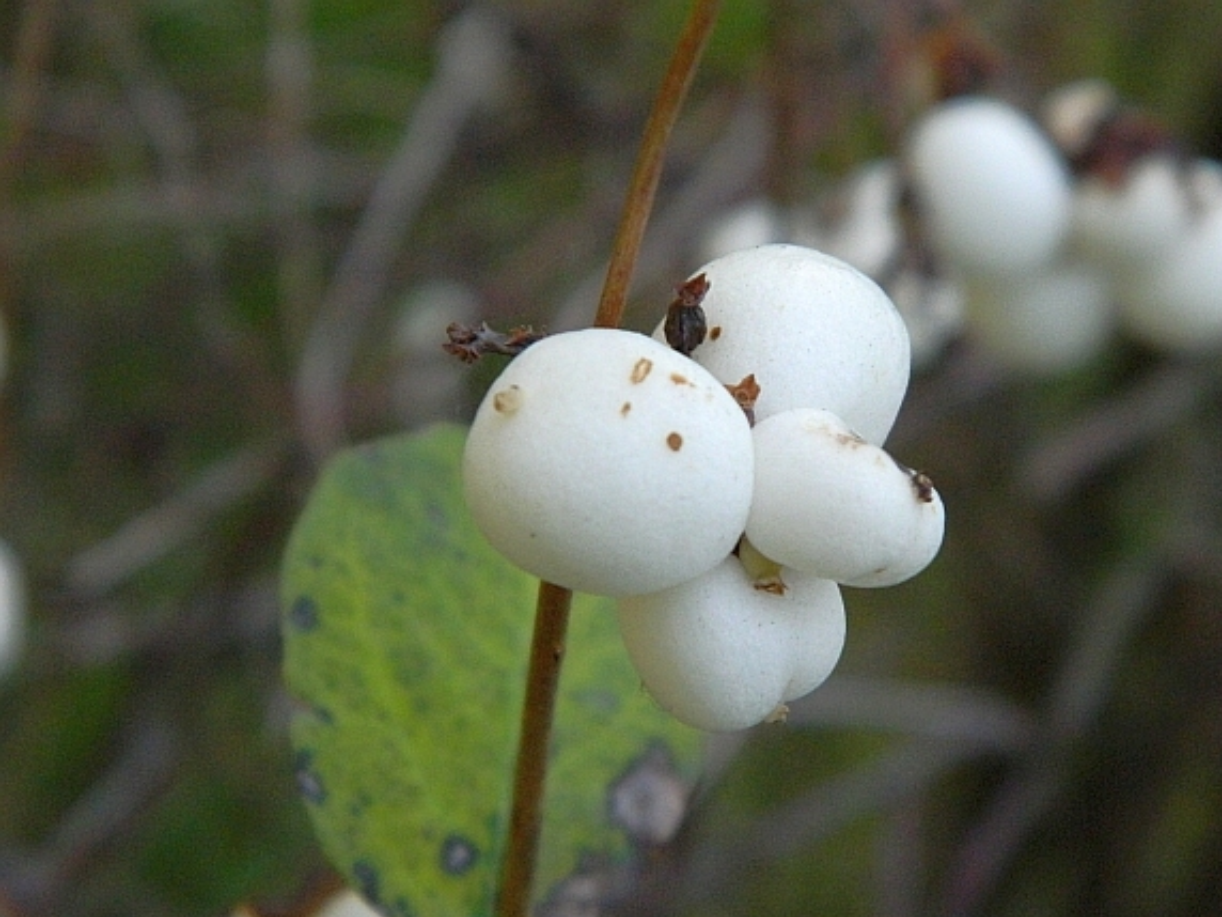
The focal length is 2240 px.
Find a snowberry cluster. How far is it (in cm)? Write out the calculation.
Location: (716, 477)
Edges: (575, 588), (891, 306)
Size in the image = sqrt((891 - 575)^2 + (588 - 306)^2) = 424 px
Actual size: about 1.7 cm
Distance = focal length * actual size / size in the image = 2240 * 1.7 / 424 = 9.0 cm
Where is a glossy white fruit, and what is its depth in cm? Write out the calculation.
Location: (609, 464)
Edges: (471, 432), (750, 496)
Size in the image = sqrt((750 - 471)^2 + (496 - 432)^2) = 286 px
Actual size: about 1.1 cm
Distance = focal length * actual size / size in the image = 2240 * 1.1 / 286 = 8.6 cm
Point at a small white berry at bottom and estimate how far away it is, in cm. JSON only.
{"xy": [733, 644], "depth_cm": 9.0}
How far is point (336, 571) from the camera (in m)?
0.11
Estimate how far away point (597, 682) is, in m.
0.12
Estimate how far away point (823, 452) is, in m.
0.09
